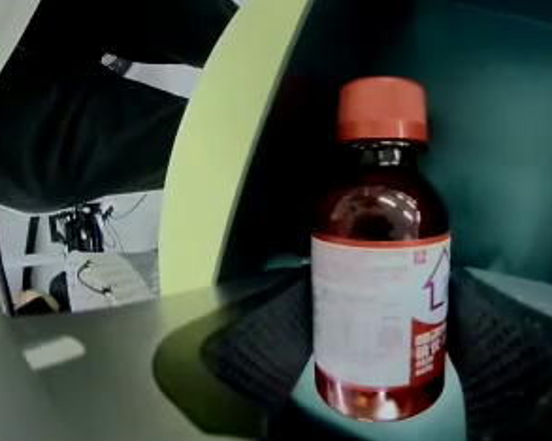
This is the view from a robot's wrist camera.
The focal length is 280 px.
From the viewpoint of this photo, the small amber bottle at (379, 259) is 8.0 cm away.
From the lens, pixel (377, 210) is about 7.9 cm away.
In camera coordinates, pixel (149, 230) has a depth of 140.0 cm.
